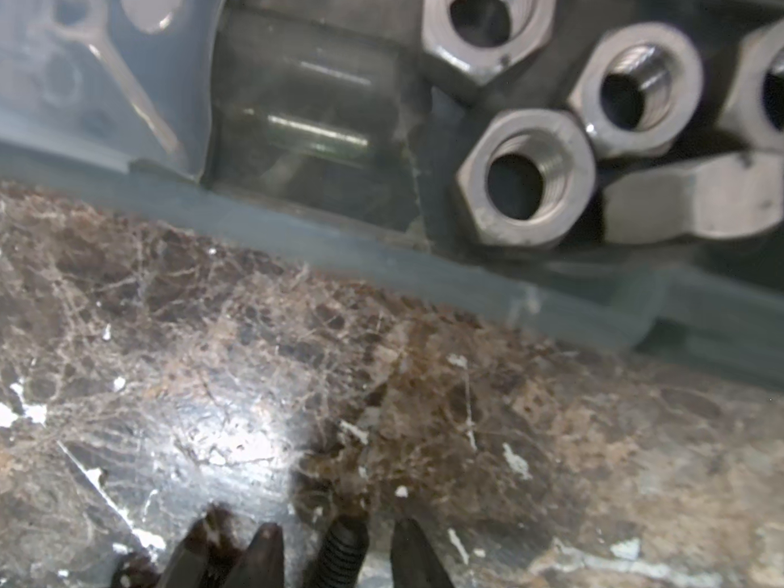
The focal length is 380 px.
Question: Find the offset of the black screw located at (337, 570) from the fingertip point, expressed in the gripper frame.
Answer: The move that takes the tool tip to the black screw located at (337, 570), in its own frame, is 0.0 centimetres to the right, 0.7 centimetres down and 0.2 centimetres back.

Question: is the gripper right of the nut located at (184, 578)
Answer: Yes

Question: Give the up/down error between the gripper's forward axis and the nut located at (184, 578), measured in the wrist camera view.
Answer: The gripper-frame vertical offset from the gripper line to the nut located at (184, 578) comes out to 0.8 centimetres down.

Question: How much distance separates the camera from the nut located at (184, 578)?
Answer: In camera coordinates, the nut located at (184, 578) has a depth of 9.5 centimetres.

